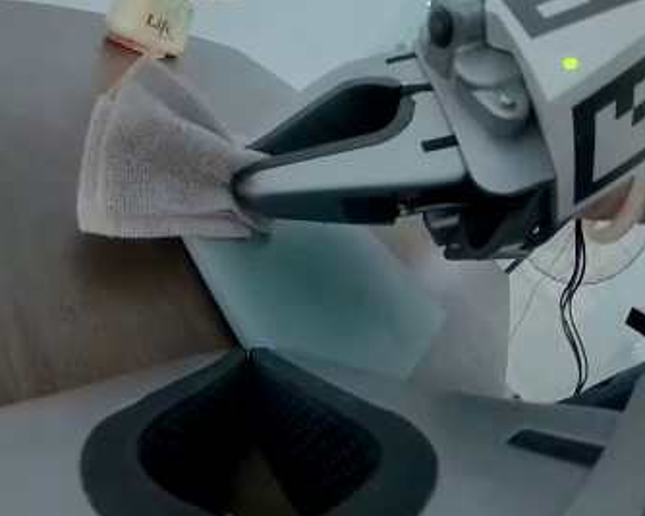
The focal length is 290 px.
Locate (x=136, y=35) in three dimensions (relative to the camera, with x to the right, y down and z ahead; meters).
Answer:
(-0.238, -0.298, 0.267)

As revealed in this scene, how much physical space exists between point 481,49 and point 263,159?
0.111 metres

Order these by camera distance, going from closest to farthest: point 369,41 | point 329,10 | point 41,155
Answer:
point 41,155 → point 329,10 → point 369,41

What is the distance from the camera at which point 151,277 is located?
0.121m

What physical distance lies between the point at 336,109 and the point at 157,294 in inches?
5.12

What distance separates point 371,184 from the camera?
0.117 meters

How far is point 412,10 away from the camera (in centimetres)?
105.0

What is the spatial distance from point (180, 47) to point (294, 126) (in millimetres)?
365

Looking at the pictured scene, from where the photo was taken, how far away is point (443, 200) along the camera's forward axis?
0.413 feet

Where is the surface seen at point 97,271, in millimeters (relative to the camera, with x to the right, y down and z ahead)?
(-97, 9, 105)

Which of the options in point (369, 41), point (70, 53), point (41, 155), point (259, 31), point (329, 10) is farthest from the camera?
point (369, 41)

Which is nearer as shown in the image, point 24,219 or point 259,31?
point 24,219

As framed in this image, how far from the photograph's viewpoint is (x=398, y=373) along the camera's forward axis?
0.564 ft

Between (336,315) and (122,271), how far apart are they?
11.1 cm

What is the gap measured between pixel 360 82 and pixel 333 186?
0.212 feet

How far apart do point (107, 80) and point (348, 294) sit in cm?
29.6

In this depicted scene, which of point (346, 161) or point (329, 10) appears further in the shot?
point (329, 10)

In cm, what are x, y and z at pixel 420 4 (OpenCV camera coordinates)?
(51.4, -111.2, 105.3)

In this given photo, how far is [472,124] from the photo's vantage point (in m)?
0.108

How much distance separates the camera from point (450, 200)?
126 millimetres

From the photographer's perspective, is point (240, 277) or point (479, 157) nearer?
point (479, 157)

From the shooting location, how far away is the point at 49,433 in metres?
0.074

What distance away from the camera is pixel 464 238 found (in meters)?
0.150
